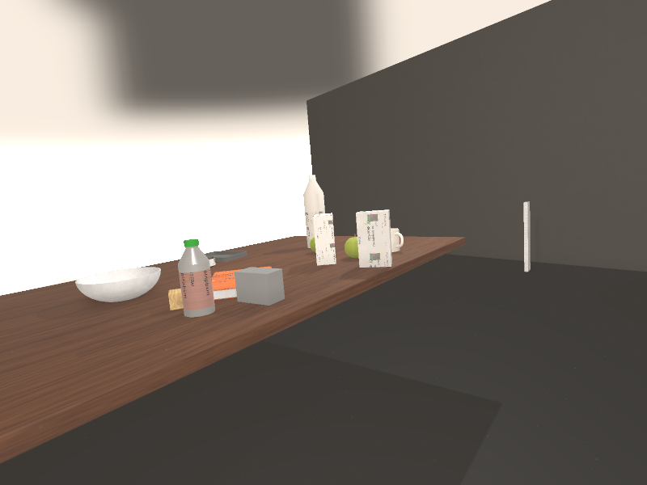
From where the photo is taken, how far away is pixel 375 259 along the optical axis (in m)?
1.132

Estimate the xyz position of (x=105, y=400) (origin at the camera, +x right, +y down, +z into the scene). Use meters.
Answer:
(-0.282, 0.205, 0.492)

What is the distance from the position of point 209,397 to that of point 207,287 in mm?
1173

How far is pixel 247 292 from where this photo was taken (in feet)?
2.790

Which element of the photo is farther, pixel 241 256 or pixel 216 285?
pixel 241 256

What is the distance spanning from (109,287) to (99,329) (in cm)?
18.0

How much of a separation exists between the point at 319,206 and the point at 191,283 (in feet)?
2.974

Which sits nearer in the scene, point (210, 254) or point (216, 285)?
point (216, 285)

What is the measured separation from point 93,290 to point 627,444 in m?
1.668

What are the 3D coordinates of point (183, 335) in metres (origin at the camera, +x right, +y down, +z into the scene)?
(-0.250, 0.166, 0.680)

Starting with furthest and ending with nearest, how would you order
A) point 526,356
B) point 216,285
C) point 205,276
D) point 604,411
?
point 526,356 > point 604,411 > point 216,285 > point 205,276

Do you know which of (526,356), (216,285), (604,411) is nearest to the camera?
(216,285)

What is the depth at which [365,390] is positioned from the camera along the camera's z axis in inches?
67.06

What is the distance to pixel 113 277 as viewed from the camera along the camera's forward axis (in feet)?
3.510

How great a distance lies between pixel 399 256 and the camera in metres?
1.280

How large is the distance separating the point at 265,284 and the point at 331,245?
0.442 metres

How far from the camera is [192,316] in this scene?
2.568 ft

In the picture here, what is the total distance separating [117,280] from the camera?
107.2 cm

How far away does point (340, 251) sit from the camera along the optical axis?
4.857 feet

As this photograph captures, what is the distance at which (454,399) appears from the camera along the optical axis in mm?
1572

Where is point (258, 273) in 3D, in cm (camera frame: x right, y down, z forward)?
(-14.1, 6.8, 82.3)

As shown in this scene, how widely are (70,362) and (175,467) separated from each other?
0.918 metres
